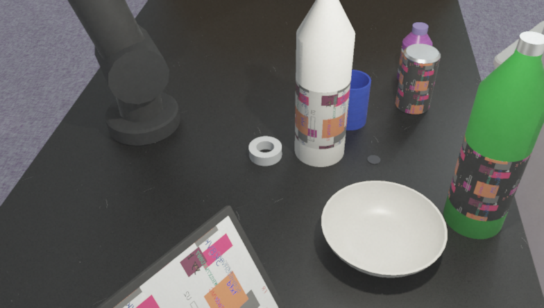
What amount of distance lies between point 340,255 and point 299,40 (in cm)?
31.9

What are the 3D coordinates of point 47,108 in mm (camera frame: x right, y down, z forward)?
(-1019, -205, 2398)

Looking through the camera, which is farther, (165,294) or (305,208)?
(305,208)

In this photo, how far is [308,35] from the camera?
2.534ft

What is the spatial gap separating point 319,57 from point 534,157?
0.992m

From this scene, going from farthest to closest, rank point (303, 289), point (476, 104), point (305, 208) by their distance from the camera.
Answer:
point (305, 208)
point (303, 289)
point (476, 104)

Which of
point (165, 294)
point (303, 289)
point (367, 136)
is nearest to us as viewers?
point (165, 294)

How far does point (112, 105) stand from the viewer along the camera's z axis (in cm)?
100.7

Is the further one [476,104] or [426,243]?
[426,243]

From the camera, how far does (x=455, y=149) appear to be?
947mm

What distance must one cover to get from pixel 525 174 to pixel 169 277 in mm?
1298

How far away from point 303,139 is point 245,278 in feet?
1.069

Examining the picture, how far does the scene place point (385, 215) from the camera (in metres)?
0.822

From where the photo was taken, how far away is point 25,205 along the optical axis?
2.823ft

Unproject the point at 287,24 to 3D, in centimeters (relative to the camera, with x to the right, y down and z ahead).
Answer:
(3.7, -32.1, 131.4)

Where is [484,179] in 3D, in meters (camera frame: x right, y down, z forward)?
(0.288, 0.034, 0.719)

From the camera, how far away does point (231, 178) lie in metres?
0.900

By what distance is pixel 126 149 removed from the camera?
0.962 meters

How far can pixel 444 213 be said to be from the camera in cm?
82.1

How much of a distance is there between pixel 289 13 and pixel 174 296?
954mm

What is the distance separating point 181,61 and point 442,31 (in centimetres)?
62.7

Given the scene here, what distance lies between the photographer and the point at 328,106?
83.4cm
